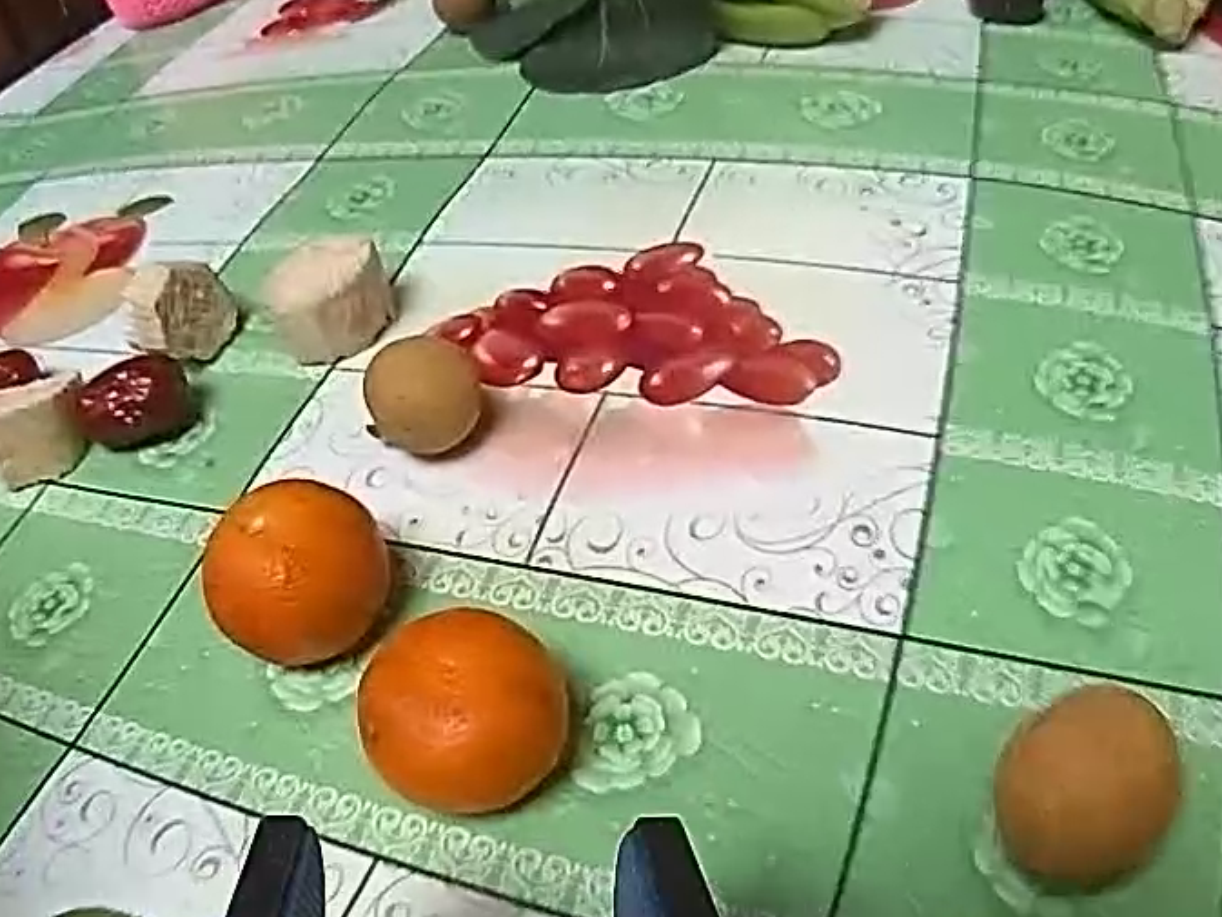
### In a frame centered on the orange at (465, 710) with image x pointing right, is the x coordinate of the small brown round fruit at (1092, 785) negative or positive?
positive

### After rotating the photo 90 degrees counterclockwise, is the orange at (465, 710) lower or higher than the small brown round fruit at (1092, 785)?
lower

